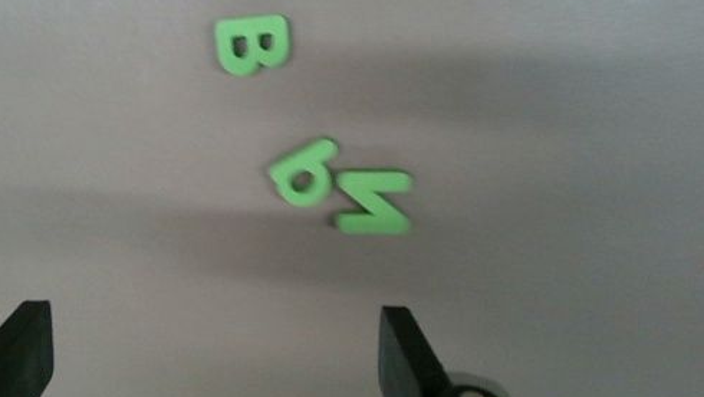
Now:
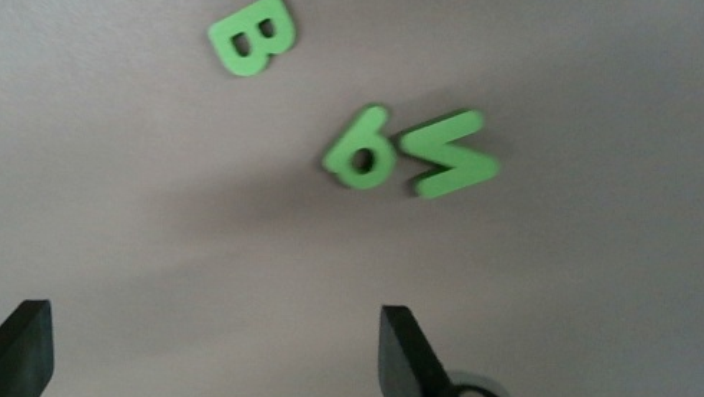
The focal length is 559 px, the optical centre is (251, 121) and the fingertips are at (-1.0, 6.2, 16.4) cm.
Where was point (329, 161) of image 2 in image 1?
[274, 171]
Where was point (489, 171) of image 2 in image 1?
[399, 228]
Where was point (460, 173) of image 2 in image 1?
[376, 221]
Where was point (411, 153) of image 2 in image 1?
[343, 189]
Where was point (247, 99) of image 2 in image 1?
[225, 94]
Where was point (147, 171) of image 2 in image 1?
[115, 122]
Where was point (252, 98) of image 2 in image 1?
[229, 94]
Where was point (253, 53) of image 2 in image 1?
[246, 57]
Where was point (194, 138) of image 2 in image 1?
[168, 110]
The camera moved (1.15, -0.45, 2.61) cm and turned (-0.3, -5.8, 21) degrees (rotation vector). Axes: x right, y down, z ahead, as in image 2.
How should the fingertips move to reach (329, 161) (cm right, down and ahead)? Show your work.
In image 1: (274, 171)
Lens distortion: small
With the camera's turn undone = (274, 171) rotated by (0.3, 5.8, -21) degrees = (346, 147)
Disparity in x = 346 - 329 = 17 px
Pixels from centre = 346 - 251 = 95 px
Depth = (focal length · move right - pixels from centre · move ahead) / disparity = (559 · 1.15 - 95 · 2.61) / 17 = (642.85 - 247.95) / 17 = 394.9 / 17 = 23.2 cm
Right of the camera = (x - centre x) · depth / focal length = (329 - 251) · 23.2 / 559 = 3.2 cm
Down from the camera = (y - centre y) · depth / focal length = (161 - 121) · 23.2 / 559 = 1.7 cm
From the fingertips = (right, down, depth) - fingertips = (3.2, 1.7, 23.2) - (-1.0, 6.2, 16.4) = (4.2, -4.5, 6.8) cm
Is that point where the fingertips would close? no
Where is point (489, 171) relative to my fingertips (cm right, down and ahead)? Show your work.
In image 1: (399, 228)
Lens distortion: small
With the camera's turn undone = (399, 228) rotated by (0.3, 5.8, -21) degrees = (490, 156)
Disparity in y = 156 - 171 = -15 px
Pixels from centre = 156 - 121 = 35 px
Depth = (focal length · move down - pixels from centre · move ahead) / disparity = (559 · (-0.45) - 35 · 2.61) / (-15) = (-251.55 - 91.35) / (-15) = -342.9 / (-15) = 22.9 cm
Right of the camera = (x - centre x) · depth / focal length = (489 - 251) · 22.9 / 559 = 9.7 cm
Down from the camera = (y - centre y) · depth / focal length = (171 - 121) · 22.9 / 559 = 2.0 cm
From the fingertips = (right, down, depth) - fingertips = (9.7, 2.0, 22.9) - (-1.0, 6.2, 16.4) = (10.7, -4.2, 6.5) cm
Is that point where the fingertips would close? no
